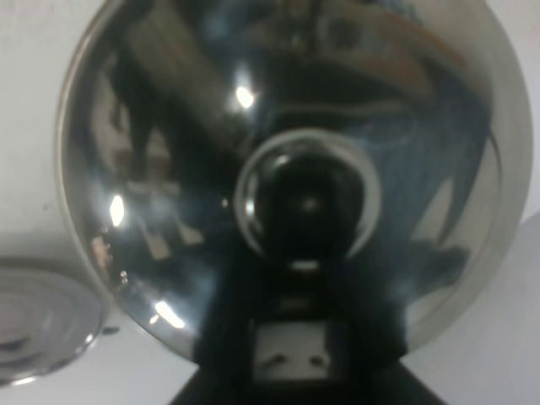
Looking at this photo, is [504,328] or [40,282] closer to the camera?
[40,282]

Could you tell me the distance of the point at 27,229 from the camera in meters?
0.223

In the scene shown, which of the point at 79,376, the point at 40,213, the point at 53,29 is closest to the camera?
the point at 53,29

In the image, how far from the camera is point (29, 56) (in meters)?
0.174

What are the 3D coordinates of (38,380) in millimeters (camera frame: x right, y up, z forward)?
(-145, -110, 323)

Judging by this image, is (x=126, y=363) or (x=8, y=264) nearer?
(x=8, y=264)

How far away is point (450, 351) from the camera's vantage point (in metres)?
0.391

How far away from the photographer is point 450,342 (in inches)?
15.39

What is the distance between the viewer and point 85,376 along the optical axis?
33.8 centimetres

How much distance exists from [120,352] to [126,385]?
48 millimetres

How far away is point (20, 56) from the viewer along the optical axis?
0.568ft

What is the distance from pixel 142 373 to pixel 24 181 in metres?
0.199

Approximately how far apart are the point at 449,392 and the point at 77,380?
0.268 m

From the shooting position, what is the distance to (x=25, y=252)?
0.757ft

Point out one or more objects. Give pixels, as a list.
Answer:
- teapot (169, 169)

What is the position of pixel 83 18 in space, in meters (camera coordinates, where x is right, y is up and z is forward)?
(-0.062, 0.061, 0.172)

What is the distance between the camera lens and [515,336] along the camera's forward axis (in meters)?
0.386
